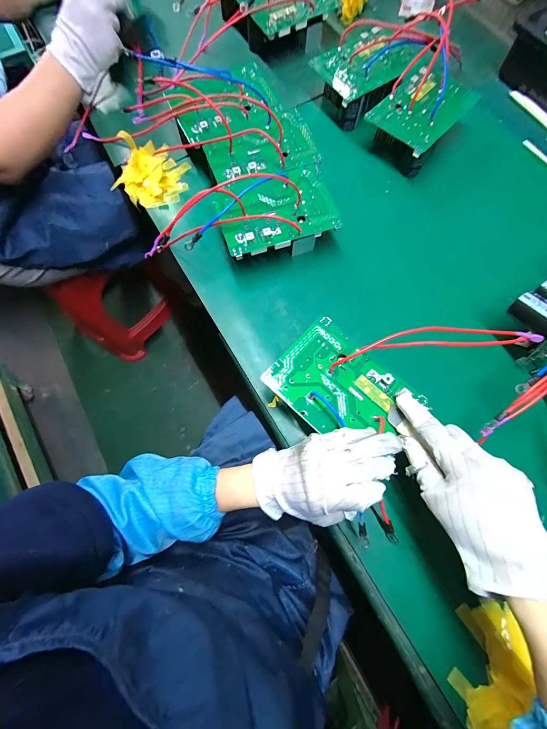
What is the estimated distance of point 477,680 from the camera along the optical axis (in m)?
0.296

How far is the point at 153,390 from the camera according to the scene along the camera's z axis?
1.143 metres

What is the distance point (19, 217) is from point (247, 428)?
0.622m

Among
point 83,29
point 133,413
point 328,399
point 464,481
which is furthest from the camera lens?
point 133,413

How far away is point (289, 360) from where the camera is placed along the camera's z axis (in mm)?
338

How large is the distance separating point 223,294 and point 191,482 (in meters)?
0.256

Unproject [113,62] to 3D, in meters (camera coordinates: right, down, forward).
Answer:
(-0.277, -0.522, 0.510)

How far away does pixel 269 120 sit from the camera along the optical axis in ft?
1.445

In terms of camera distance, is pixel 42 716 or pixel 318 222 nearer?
pixel 42 716

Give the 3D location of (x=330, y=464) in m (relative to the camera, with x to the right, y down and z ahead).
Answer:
(0.055, 0.097, 0.284)

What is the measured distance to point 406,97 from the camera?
0.463 m

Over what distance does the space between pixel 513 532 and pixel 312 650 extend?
10.56 inches

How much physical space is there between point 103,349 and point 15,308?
0.762 metres

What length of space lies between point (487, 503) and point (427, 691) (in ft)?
0.744

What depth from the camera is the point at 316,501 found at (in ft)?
0.910

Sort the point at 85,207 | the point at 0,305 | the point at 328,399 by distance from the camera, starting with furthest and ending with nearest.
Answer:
the point at 0,305 > the point at 85,207 > the point at 328,399

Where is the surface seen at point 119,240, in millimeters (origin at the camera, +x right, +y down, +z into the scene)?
(-345, -277, 661)

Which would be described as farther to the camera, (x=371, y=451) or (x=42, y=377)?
(x=42, y=377)

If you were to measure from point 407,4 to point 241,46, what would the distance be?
344mm

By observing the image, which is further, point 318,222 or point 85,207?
point 85,207

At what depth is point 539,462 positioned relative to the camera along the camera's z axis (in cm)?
37.9

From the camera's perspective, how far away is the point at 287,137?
0.439m

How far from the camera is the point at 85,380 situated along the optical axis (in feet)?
3.746
